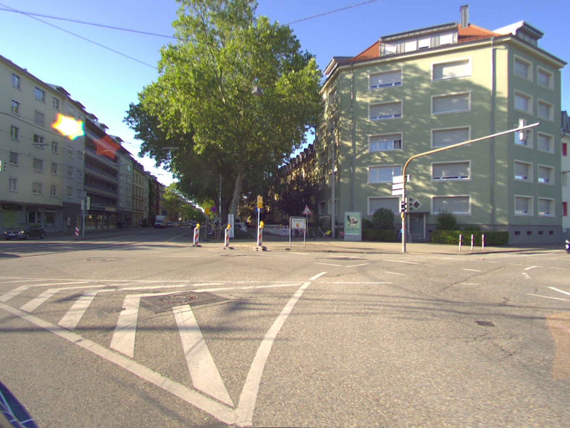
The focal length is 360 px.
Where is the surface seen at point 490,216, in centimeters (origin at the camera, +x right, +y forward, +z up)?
(1706, 2978, -18)

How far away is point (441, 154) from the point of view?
3137 centimetres

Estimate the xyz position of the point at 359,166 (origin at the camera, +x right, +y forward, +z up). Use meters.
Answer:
(7.16, 34.21, 4.47)

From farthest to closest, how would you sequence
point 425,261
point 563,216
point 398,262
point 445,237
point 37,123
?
point 37,123, point 563,216, point 445,237, point 425,261, point 398,262

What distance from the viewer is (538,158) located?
104 feet

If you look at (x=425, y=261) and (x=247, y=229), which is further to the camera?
(x=247, y=229)

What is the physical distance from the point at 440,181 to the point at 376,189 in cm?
551

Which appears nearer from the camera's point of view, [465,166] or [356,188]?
[465,166]

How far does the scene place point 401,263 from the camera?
387 inches

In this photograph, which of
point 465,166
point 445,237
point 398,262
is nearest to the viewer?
point 398,262

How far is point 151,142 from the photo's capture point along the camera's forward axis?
35.8 metres

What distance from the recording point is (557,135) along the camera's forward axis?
1329 inches

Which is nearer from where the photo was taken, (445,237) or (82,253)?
(82,253)

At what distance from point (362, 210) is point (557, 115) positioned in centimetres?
2185

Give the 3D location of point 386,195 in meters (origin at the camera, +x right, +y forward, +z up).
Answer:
(9.52, 33.47, 1.68)

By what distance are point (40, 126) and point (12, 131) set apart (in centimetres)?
475

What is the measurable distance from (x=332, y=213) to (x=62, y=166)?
117 feet

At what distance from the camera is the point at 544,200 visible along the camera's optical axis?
32964mm

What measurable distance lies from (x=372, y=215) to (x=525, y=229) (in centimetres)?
1270

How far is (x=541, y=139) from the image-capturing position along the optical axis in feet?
105

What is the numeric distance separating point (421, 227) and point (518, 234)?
24.5 feet

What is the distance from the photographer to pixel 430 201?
31.6 meters

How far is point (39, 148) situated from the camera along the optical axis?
41.4m
